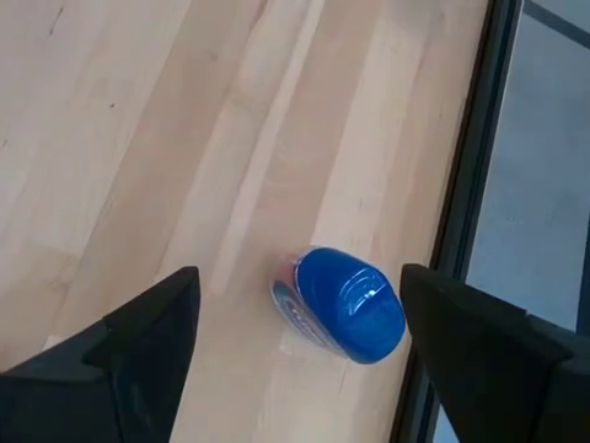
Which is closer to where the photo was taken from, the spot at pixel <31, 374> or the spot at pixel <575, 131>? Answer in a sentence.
The spot at pixel <31, 374> is closest.

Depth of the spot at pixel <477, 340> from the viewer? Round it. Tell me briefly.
Looks like 3 in.

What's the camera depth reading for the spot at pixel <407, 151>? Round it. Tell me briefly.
Roughly 13 in.

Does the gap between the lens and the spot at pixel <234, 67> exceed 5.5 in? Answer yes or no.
yes

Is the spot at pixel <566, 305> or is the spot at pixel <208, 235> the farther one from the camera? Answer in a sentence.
My answer is the spot at pixel <566, 305>.

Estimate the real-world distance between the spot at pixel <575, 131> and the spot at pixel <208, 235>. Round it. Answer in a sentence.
The distance is about 64 in.

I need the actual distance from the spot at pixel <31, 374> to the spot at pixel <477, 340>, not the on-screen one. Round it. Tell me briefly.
Roughly 3 in.

